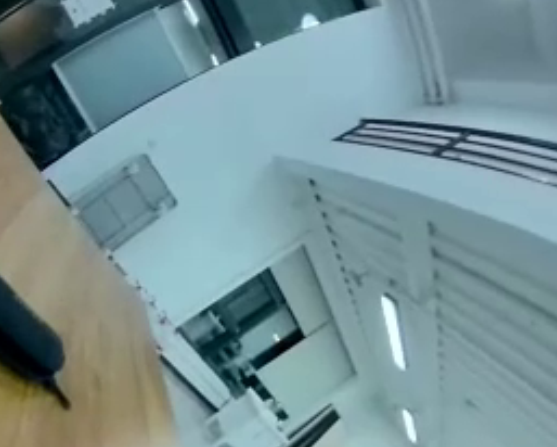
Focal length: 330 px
Going straight from the case at 5,324 to the spot at pixel 159,157 covers 293 centimeters.
Going straight from the spot at pixel 519,369 to the spot at pixel 148,411 covers 256 centimeters.
Going straight from the spot at pixel 532,192 to the spot at pixel 519,367 covers 133 centimeters.
Going straight from the spot at pixel 395,432 to the spot at pixel 176,369 covers 357 centimeters.
The case at 5,324 appears at a camera distance of 27 centimeters.
